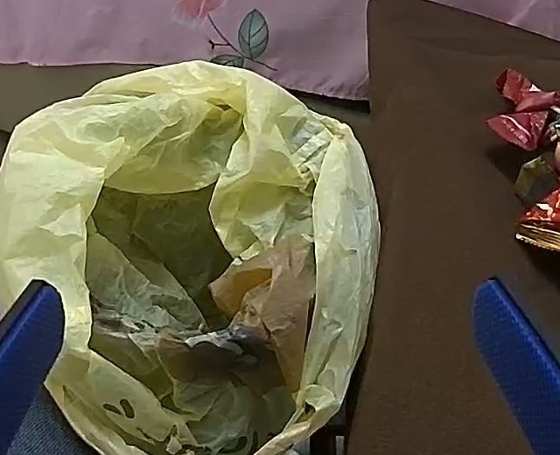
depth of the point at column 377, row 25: 0.448 meters
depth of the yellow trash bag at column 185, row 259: 0.372 meters
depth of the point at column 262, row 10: 0.627 meters
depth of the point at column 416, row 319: 0.243 meters
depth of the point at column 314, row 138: 0.345 meters
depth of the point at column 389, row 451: 0.200 meters
